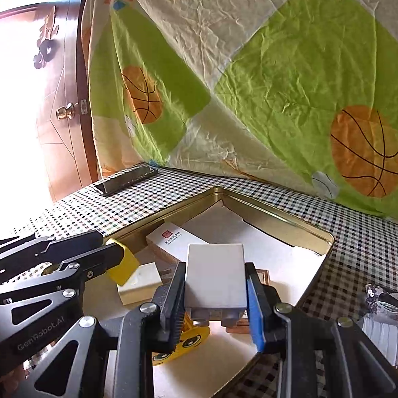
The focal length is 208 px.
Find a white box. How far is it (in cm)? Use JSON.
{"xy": [215, 273], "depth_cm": 10.5}
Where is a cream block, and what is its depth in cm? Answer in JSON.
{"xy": [139, 283], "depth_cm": 19.1}
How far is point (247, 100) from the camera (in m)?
0.345
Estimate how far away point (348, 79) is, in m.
0.230
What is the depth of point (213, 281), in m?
0.102
